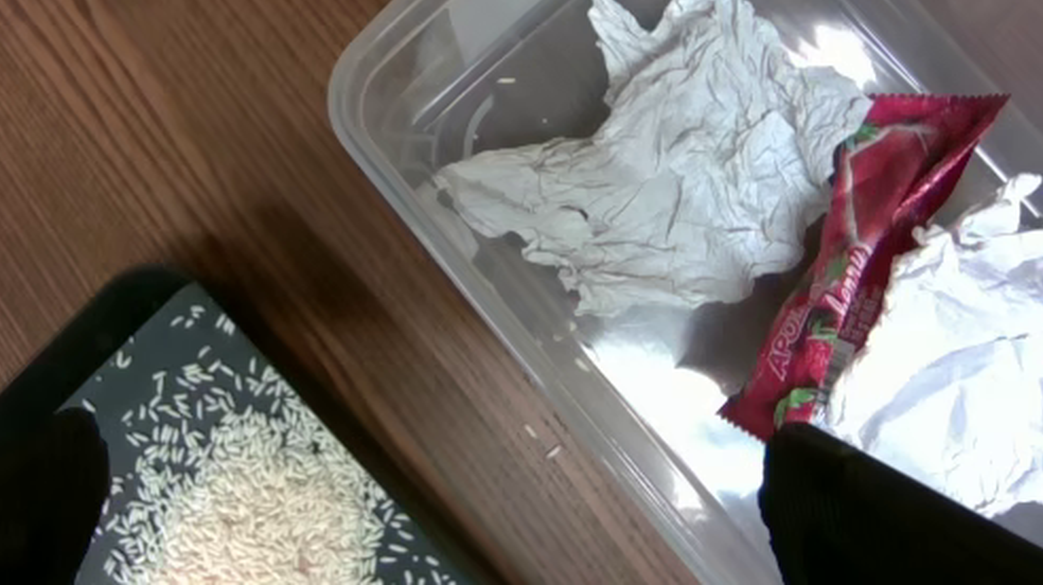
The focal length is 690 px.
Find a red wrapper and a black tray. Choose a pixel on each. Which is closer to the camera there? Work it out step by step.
Red wrapper: at (849, 255), depth ≈ 21.6 cm
Black tray: at (138, 350), depth ≈ 27.6 cm
Compare the depths: 21.6 < 27.6
Closer: red wrapper
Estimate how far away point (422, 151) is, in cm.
27.9
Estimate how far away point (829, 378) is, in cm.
22.0
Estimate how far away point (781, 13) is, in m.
0.270
